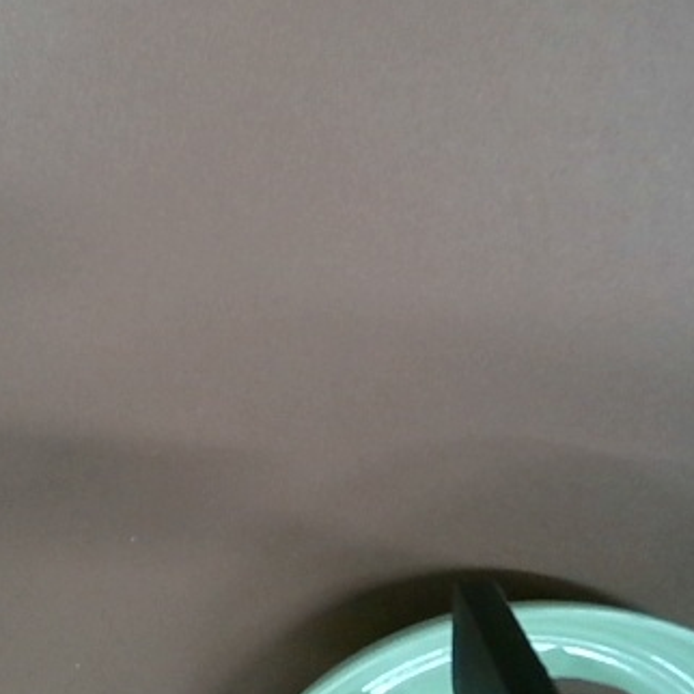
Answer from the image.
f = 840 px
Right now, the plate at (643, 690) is 6.4 inches from the gripper tips.
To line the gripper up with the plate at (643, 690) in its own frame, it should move 5.0 inches right and 2.4 inches down.
